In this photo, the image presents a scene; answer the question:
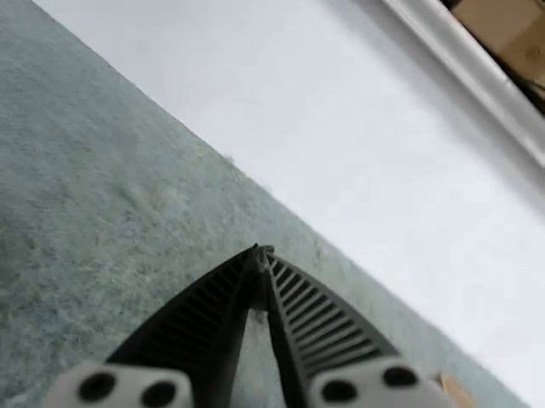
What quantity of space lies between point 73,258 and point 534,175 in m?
0.470

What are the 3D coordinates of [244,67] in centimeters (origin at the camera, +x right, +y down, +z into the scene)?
(-3.0, -14.9, 41.7)

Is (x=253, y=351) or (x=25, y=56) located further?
(x=25, y=56)

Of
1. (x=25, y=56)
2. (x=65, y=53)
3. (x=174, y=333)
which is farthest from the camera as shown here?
(x=65, y=53)

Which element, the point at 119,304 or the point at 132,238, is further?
the point at 132,238

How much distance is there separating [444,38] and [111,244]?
344mm

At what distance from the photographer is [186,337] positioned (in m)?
0.090

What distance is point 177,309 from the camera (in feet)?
0.324

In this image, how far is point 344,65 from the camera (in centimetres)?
40.5

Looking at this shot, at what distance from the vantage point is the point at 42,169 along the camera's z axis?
269mm

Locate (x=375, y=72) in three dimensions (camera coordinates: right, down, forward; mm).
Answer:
(108, -139, 405)

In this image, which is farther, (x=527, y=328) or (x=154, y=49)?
(x=527, y=328)

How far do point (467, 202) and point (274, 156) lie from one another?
23.8 cm

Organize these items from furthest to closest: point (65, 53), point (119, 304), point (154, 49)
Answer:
1. point (154, 49)
2. point (65, 53)
3. point (119, 304)

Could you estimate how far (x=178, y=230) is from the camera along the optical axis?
0.321m

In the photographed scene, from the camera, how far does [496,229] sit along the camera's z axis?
1.554 feet

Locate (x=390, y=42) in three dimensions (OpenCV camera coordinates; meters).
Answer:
(0.119, -0.164, 0.390)

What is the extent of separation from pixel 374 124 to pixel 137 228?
27.9 cm

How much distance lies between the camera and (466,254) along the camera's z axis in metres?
0.495

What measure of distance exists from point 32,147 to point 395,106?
34.4cm

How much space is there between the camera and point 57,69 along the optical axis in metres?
0.361

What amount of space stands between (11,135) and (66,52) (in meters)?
0.160

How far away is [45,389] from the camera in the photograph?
0.182 metres
